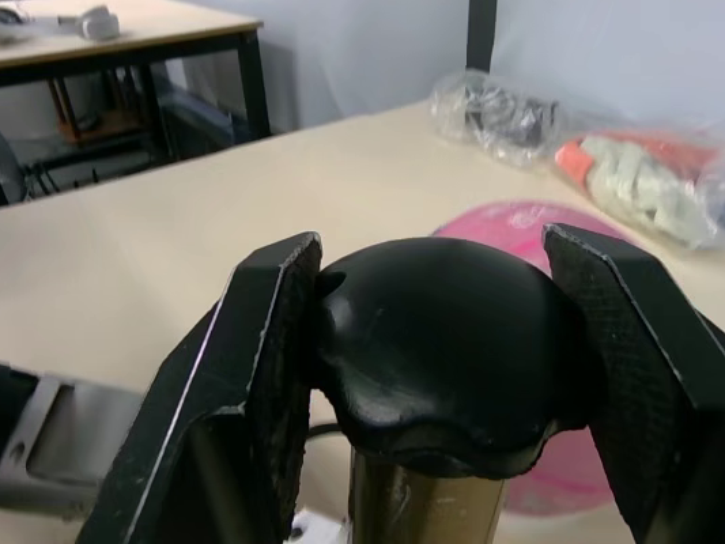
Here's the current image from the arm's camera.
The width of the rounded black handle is 0.042 m.
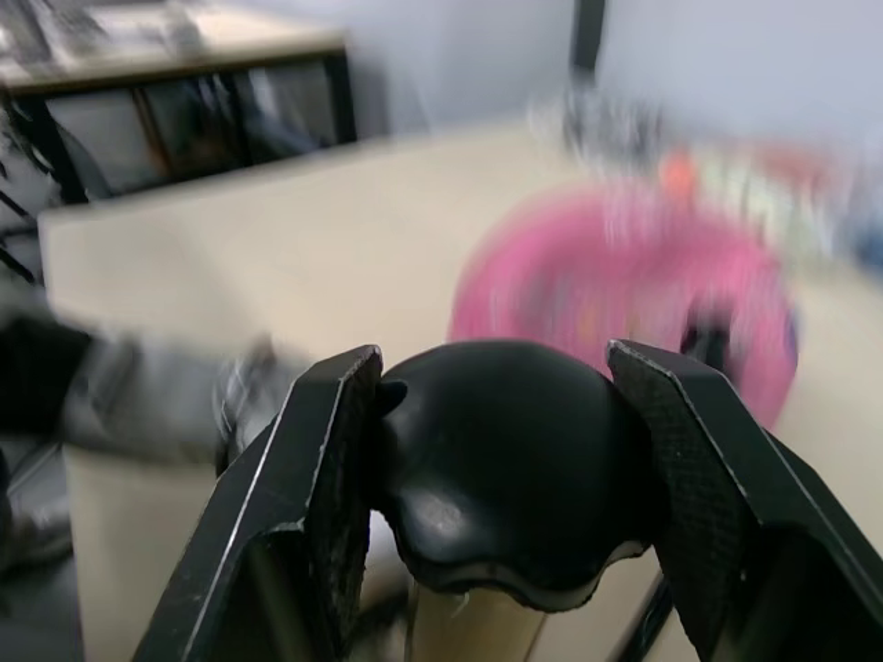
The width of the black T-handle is 0.042 m.
